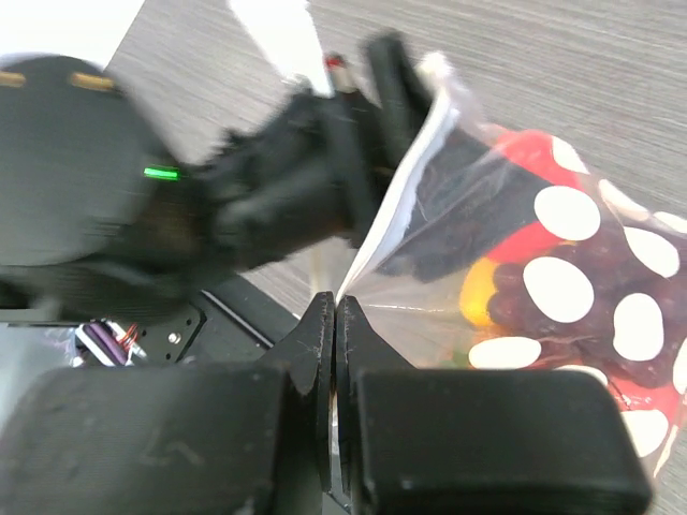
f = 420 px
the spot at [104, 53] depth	54 cm
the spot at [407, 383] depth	3 cm
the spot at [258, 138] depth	18 cm
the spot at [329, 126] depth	16 cm
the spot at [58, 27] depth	53 cm
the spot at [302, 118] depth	17 cm
